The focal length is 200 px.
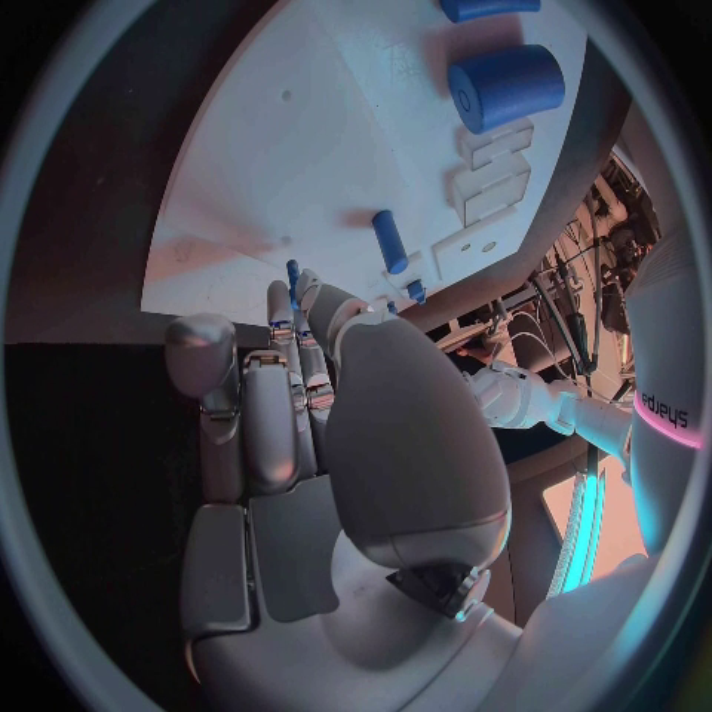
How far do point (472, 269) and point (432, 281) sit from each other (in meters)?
0.084

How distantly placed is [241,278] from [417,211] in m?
0.164

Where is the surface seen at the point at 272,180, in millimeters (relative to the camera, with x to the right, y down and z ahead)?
(-44, -79, 91)

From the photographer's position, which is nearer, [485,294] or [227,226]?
[227,226]

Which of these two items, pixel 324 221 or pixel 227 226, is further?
pixel 324 221

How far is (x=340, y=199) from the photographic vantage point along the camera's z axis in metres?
0.120

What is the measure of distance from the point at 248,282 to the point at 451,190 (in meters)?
0.193

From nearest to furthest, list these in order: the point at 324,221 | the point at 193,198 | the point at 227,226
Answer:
the point at 193,198, the point at 227,226, the point at 324,221

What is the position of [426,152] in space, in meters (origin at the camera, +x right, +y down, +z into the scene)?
(0.050, -0.107, 0.099)

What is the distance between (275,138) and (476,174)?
0.138m

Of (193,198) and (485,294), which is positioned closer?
(193,198)

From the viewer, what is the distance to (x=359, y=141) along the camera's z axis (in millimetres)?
86

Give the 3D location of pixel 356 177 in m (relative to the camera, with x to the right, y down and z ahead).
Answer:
(0.004, -0.091, 0.107)

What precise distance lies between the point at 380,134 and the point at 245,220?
92 millimetres

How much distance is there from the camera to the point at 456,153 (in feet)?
0.333

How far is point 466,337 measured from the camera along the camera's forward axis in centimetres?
154.3

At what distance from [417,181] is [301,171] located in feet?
0.278

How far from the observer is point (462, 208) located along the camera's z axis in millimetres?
134

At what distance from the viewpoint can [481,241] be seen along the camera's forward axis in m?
0.206

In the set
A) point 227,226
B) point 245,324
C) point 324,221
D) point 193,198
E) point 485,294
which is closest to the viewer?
point 193,198

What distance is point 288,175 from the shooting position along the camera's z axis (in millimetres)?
93

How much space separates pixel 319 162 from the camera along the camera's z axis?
0.092 m

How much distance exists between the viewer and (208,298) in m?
0.163
